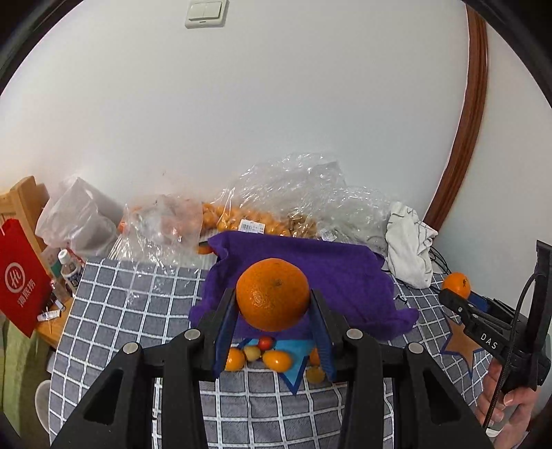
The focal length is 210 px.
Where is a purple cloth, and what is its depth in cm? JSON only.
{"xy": [353, 284], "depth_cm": 41.1}
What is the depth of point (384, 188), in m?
0.568
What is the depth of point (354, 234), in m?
0.522
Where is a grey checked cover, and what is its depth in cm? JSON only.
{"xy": [123, 301], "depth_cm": 29.2}
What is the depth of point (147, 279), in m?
0.335
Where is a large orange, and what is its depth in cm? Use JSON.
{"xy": [273, 293], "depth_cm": 10.2}
